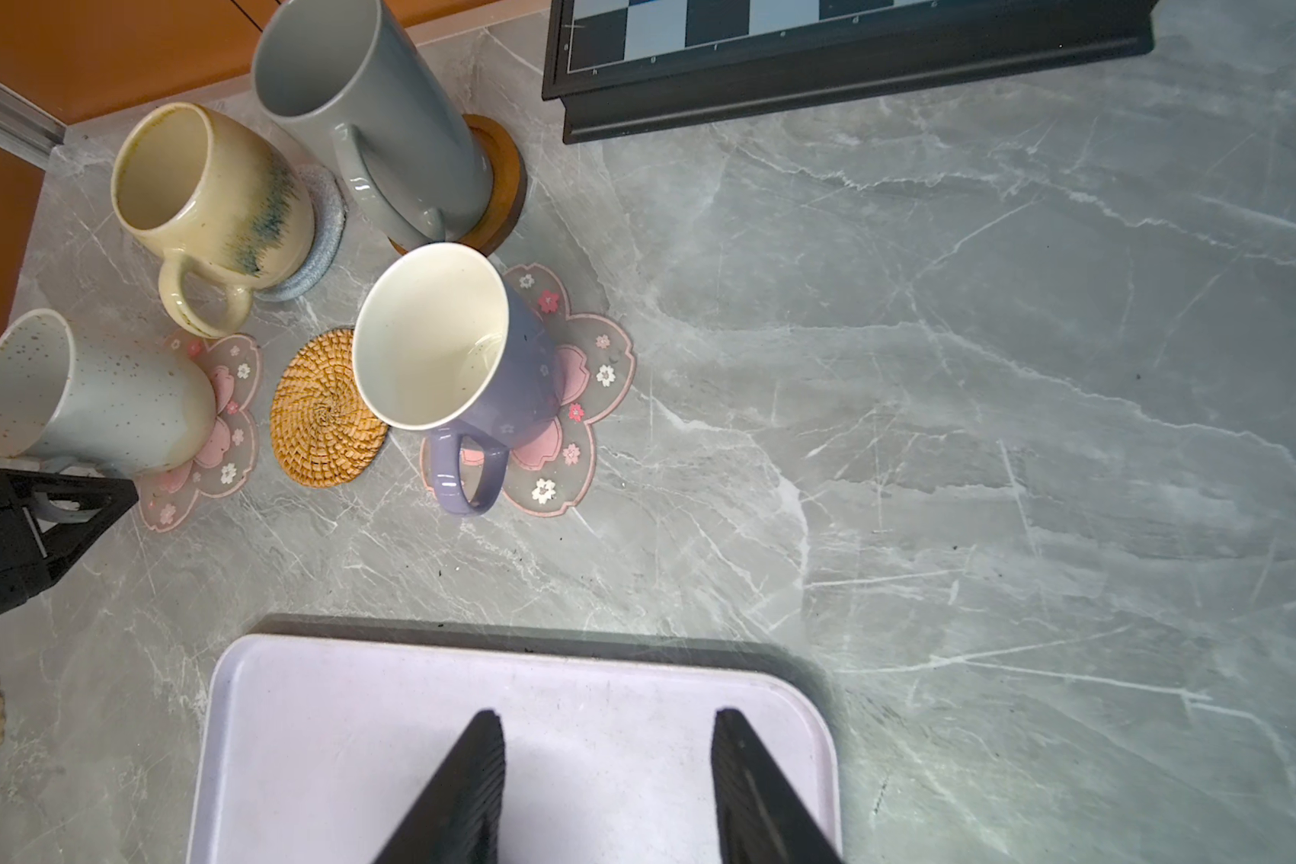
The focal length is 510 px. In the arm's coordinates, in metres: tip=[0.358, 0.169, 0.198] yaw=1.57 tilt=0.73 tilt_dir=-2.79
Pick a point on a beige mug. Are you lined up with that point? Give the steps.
Beige mug: at (209, 197)
Going straight down, the gripper lands at: (716, 629)
Error right in the image: about -0.280 m
Error up in the image: about 0.230 m
Image right, in the arm's axes = (cos(yaw), sin(yaw)) = (cos(1.57), sin(1.57)) = (0.001, 1.000)
Image up, in the arm's axes = (-sin(yaw), cos(yaw)) = (-1.000, 0.001)
Move = error right * image right + error up * image up = -0.280 * (0.001, 1.000) + 0.230 * (-1.000, 0.001) = (-0.230, -0.280) m
New position = tip + move = (0.358, 0.169) + (-0.230, -0.280) = (0.128, -0.111) m
Distance to move = sqrt((-0.230)^2 + (-0.280)^2) = 0.362 m
Lined up (within 0.02 m)? 0.362 >= 0.02, so no
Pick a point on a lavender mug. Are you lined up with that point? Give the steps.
Lavender mug: at (519, 381)
Going straight down, the gripper lands at: (716, 629)
Error right in the image: about -0.082 m
Error up in the image: about 0.111 m
Image right, in the arm's axes = (cos(yaw), sin(yaw)) = (cos(1.57), sin(1.57)) = (0.001, 1.000)
Image up, in the arm's axes = (-sin(yaw), cos(yaw)) = (-1.000, 0.001)
Move = error right * image right + error up * image up = -0.082 * (0.001, 1.000) + 0.111 * (-1.000, 0.001) = (-0.111, -0.082) m
New position = tip + move = (0.358, 0.169) + (-0.111, -0.082) = (0.247, 0.087) m
Distance to move = sqrt((-0.111)^2 + (-0.082)^2) = 0.138 m
Lined up (within 0.02 m)? 0.138 >= 0.02, so no
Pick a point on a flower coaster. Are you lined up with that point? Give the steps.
Flower coaster: at (590, 372)
Going straight down, the gripper lands at: (716, 629)
Error right in the image: about -0.070 m
Error up in the image: about 0.137 m
Image right, in the arm's axes = (cos(yaw), sin(yaw)) = (cos(1.57), sin(1.57)) = (0.001, 1.000)
Image up, in the arm's axes = (-sin(yaw), cos(yaw)) = (-1.000, 0.001)
Move = error right * image right + error up * image up = -0.070 * (0.001, 1.000) + 0.137 * (-1.000, 0.001) = (-0.137, -0.070) m
New position = tip + move = (0.358, 0.169) + (-0.137, -0.070) = (0.221, 0.099) m
Distance to move = sqrt((-0.137)^2 + (-0.070)^2) = 0.154 m
Lined up (within 0.02 m)? 0.154 >= 0.02, so no
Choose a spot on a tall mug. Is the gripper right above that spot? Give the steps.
Tall mug: at (367, 104)
Going straight down, the gripper lands at: (716, 629)
Error right in the image: about -0.146 m
Error up in the image: about 0.233 m
Image right, in the arm's axes = (cos(yaw), sin(yaw)) = (cos(1.57), sin(1.57)) = (0.001, 1.000)
Image up, in the arm's axes = (-sin(yaw), cos(yaw)) = (-1.000, 0.001)
Move = error right * image right + error up * image up = -0.146 * (0.001, 1.000) + 0.233 * (-1.000, 0.001) = (-0.233, -0.146) m
New position = tip + move = (0.358, 0.169) + (-0.233, -0.146) = (0.125, 0.023) m
Distance to move = sqrt((-0.233)^2 + (-0.146)^2) = 0.275 m
Lined up (within 0.02 m)? 0.275 >= 0.02, so no
